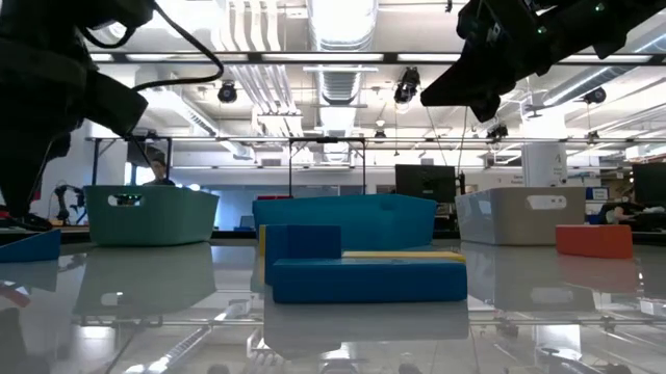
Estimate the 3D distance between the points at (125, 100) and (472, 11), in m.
0.38
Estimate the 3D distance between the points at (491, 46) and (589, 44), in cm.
11.7
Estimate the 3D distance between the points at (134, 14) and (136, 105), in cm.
8.1
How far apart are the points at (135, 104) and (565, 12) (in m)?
0.45
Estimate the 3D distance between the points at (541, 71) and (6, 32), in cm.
48.5
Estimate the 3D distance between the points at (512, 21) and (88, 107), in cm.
40.0
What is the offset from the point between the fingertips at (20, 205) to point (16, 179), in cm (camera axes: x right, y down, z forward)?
1.3, -2.1, -1.7
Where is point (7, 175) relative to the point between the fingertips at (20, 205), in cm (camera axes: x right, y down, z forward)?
0.9, -2.4, -2.0
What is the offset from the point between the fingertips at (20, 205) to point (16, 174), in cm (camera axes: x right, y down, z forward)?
1.3, -2.5, -1.7
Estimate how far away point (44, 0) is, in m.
0.29
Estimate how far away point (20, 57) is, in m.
0.22
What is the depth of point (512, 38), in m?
0.30
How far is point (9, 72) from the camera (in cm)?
26.8
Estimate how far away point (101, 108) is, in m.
0.32
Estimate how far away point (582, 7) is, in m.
0.36
